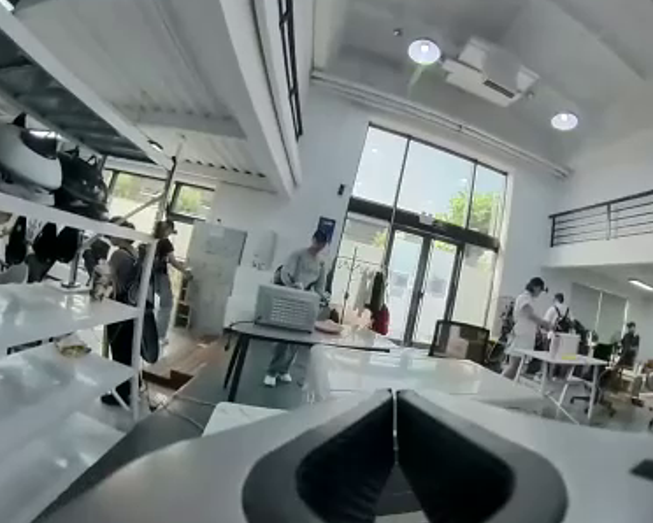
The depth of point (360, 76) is 4.69 metres.
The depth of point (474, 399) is 0.35 metres.
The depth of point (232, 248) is 4.51 metres.
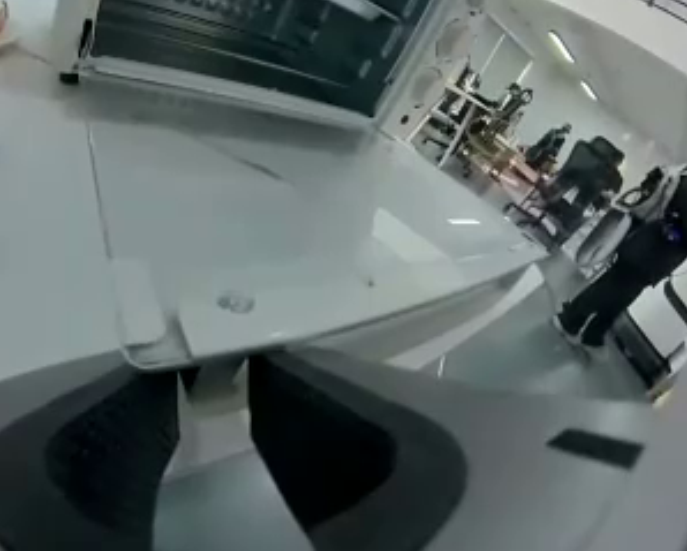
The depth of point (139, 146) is 0.18 metres.
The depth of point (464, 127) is 3.44 metres.
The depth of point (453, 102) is 3.58 metres.
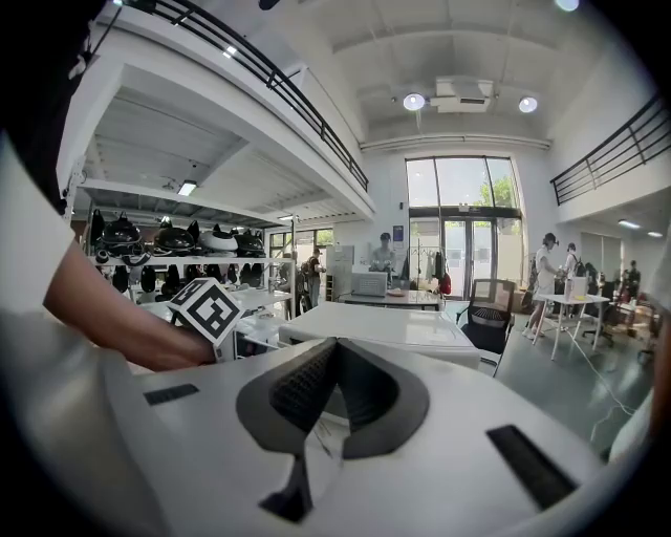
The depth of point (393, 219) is 4.51 metres.
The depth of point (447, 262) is 4.08 metres.
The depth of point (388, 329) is 0.34 metres.
